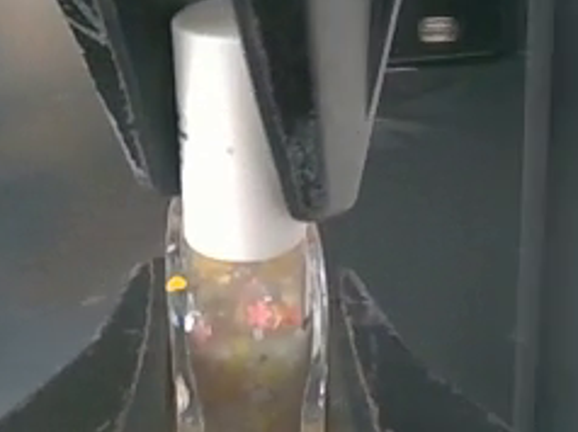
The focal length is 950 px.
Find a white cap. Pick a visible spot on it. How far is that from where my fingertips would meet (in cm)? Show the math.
Where the fingertips would meet: pixel (256, 293), depth ~ 14.9 cm
White cap: pixel (239, 219), depth ~ 11.8 cm
Ahead = object depth - fingertip depth = 11.8 - 14.9 = -3.1 cm
Right of the fingertips ~ -0.2 cm
Down from the fingertips ~ -1.3 cm
Distance = sqrt(ahead**2 + right**2 + down**2) = sqrt((-3.1)**2 + (-0.2)**2 + (-1.3)**2) = 3.4 cm
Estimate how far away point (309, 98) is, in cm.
10.5
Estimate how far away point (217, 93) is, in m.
0.111
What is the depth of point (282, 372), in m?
0.120
